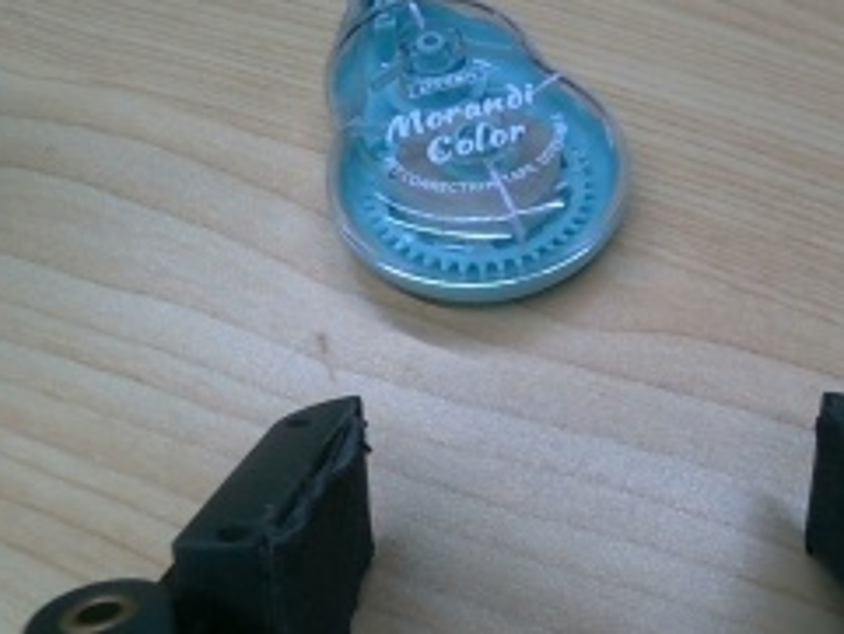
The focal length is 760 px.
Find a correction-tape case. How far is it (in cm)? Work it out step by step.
Position in the image: (478, 155)
Opposite edges: (334, 138), (618, 138)
Span in the image = 618 - 334 = 284 px
Real span ≈ 5.1 cm
Depth = focal length * real span / span in the image = 760 * 5.1 / 284 = 13.6 cm
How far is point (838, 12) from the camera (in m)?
0.172
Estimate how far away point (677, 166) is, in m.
0.147
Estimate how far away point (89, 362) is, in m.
0.124
